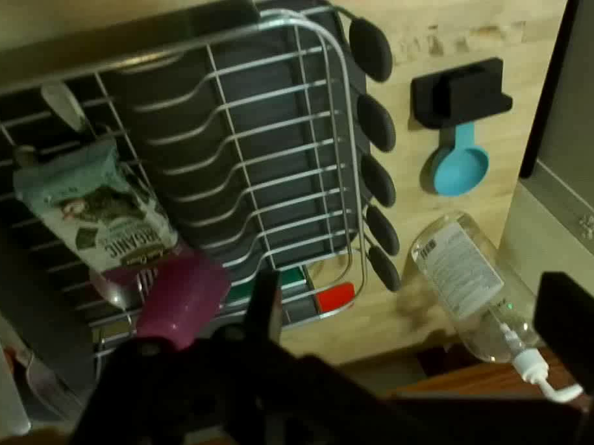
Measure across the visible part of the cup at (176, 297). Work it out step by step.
Physical size ≈ 6.7 cm
Edge pixels: (151, 287), (215, 314)
Size in pixels = sqrt((215 - 151)^2 + (314 - 287)^2) = 69 px
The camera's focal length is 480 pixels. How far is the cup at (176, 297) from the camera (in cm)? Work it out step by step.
Depth = focal length * physical size / size in pixels = 480 * 6.7 / 69 = 46.6 cm
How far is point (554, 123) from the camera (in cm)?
113.7
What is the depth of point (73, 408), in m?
0.432
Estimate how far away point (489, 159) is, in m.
0.605
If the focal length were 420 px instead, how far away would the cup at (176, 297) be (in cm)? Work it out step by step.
Depth = focal length * physical size / size in pixels = 420 * 6.7 / 69 = 40.8 cm
